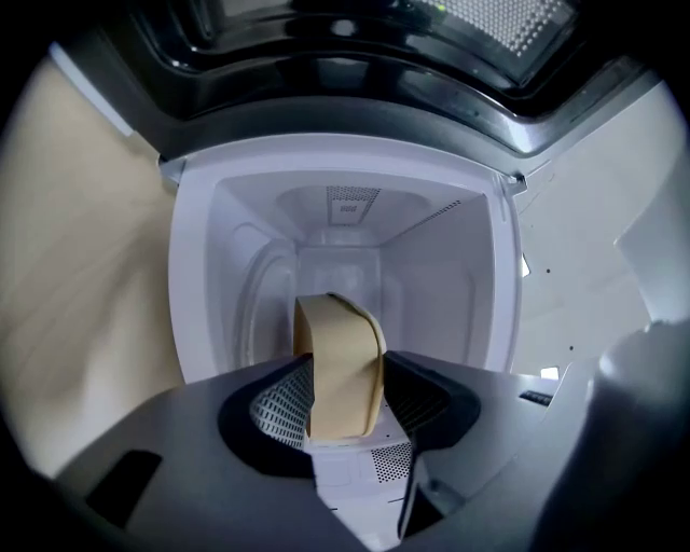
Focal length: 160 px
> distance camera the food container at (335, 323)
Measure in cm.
Close to 10.2 centimeters.
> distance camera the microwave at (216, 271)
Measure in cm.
Close to 8.1 centimeters.
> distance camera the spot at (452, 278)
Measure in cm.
Close to 13.2 centimeters.
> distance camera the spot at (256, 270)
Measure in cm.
Close to 13.2 centimeters.
